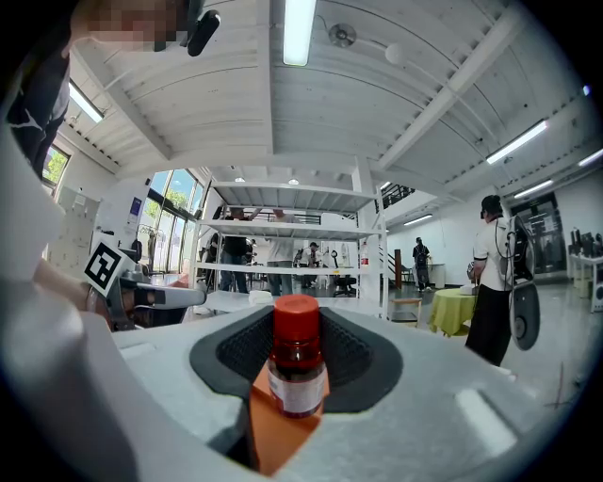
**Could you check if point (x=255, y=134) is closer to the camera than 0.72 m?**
No

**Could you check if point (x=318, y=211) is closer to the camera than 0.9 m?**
No

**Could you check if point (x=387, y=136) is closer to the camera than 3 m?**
Yes

